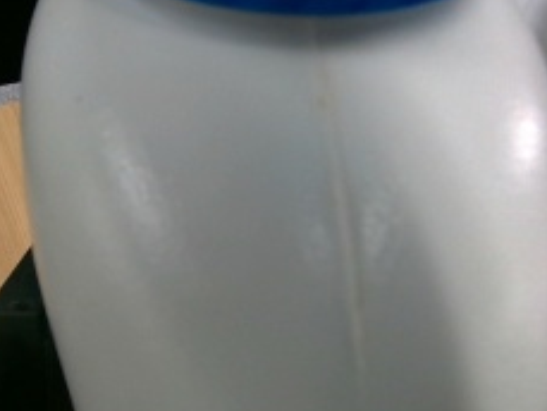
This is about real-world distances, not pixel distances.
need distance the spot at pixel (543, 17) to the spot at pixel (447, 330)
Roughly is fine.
Just about 68 in.
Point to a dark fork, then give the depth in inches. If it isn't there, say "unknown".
unknown
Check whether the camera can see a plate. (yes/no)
No
